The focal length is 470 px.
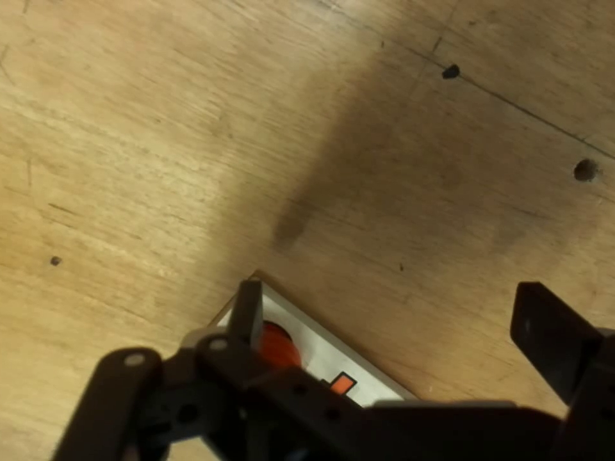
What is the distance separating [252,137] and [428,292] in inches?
4.01

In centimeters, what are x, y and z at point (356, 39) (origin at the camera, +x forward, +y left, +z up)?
(17.5, -1.8, 7.1)

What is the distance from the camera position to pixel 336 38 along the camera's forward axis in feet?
0.57

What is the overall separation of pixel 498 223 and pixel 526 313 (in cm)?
5.8

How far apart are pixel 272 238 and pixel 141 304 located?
66 mm

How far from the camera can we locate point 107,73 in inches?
6.97

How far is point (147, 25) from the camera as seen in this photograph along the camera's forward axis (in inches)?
6.77

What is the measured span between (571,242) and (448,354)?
73mm

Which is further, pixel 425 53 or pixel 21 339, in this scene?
pixel 21 339

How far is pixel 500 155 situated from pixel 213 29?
0.12 metres

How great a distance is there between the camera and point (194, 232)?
0.649 feet

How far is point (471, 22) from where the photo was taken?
175 mm

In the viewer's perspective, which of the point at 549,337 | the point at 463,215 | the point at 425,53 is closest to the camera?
the point at 549,337

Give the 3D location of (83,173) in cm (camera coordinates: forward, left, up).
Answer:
(18.8, 9.0, 2.3)

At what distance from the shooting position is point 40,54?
6.85 inches

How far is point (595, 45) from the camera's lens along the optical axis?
17.8 cm

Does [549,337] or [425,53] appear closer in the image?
[549,337]

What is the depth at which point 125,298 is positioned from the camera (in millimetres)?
206

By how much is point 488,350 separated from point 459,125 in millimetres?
106

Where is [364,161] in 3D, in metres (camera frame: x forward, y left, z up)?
(0.190, -0.023, 0.028)

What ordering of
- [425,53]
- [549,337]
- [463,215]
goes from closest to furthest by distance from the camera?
[549,337], [425,53], [463,215]

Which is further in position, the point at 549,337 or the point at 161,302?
the point at 161,302

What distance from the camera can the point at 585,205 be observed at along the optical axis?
0.20m
